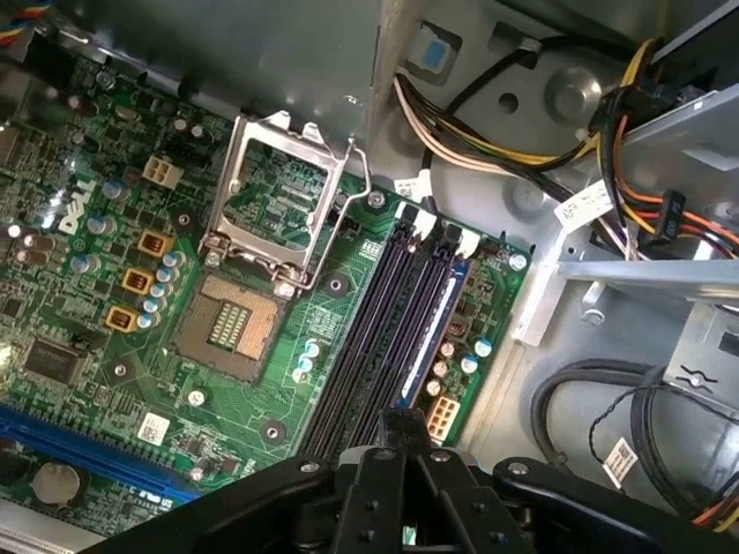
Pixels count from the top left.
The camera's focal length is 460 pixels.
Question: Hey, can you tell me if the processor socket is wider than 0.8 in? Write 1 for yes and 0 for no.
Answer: 1

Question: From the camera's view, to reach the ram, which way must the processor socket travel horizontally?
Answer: right

